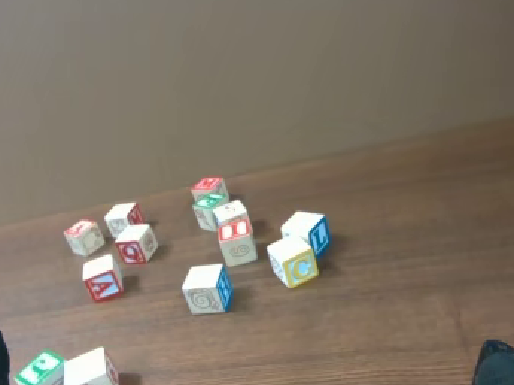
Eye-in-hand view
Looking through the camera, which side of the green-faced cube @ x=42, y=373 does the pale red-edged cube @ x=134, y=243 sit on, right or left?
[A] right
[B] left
[A] right

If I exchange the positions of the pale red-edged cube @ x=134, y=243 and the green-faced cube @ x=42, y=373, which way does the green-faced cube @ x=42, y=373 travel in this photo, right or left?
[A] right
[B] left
[A] right

